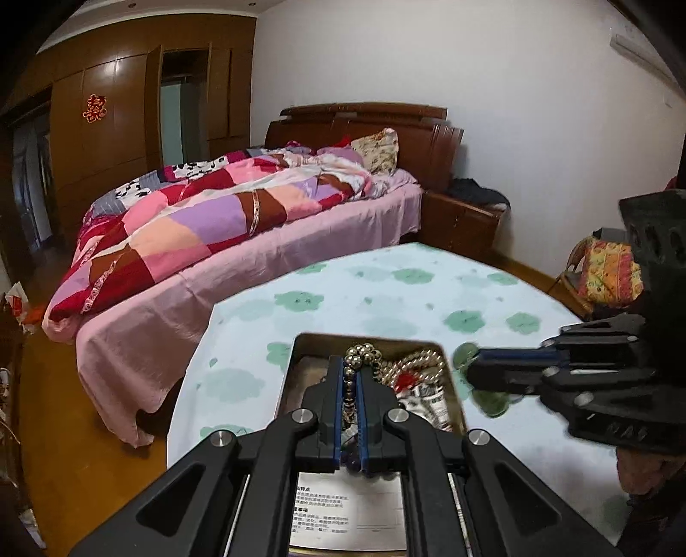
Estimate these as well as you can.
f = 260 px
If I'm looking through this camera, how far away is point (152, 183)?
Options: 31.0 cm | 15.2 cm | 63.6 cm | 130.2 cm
130.2 cm
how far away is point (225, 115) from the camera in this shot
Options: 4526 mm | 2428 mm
2428 mm
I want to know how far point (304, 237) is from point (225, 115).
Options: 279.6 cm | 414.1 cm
279.6 cm
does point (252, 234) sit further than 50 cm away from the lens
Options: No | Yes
Yes
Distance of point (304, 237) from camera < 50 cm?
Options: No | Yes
No
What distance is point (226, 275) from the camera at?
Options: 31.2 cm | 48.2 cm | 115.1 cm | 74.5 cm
74.5 cm
